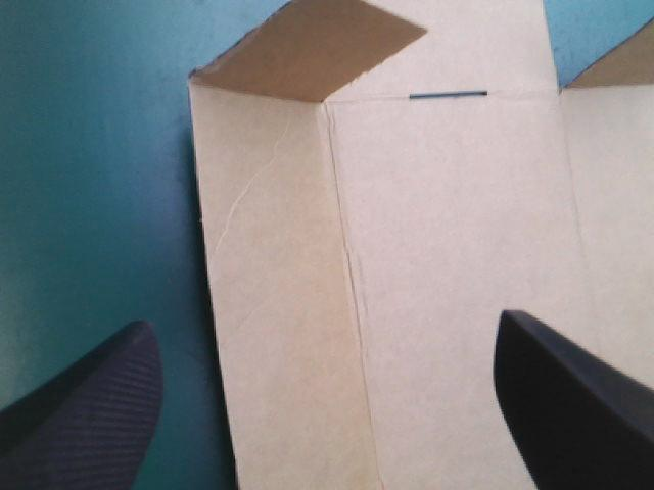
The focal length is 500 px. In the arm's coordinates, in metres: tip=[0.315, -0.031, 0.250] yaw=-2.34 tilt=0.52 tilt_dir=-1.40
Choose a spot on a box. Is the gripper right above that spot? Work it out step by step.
Box: at (405, 184)
Going straight down, the gripper lands at: (237, 297)
Offset right in the picture ≈ 0.113 m
Offset up in the picture ≈ 0.063 m
Picture right, in the arm's axes = (cos(yaw), sin(yaw)) = (cos(-2.34), sin(-2.34)) = (-0.696, -0.718)
Picture up, in the arm's axes = (-sin(yaw), cos(yaw)) = (0.718, -0.696)
Move = offset right × picture right + offset up × picture up = 0.113 × (-0.696, -0.718) + 0.063 × (0.718, -0.696) = (-0.033, -0.125) m
New position = tip + move = (0.315, -0.031) + (-0.033, -0.125) = (0.282, -0.156) m
Distance to move = √((-0.033)² + (-0.125)²) = 0.129 m
Lined up (within 0.02 m)? 0.129 ≥ 0.02, so no
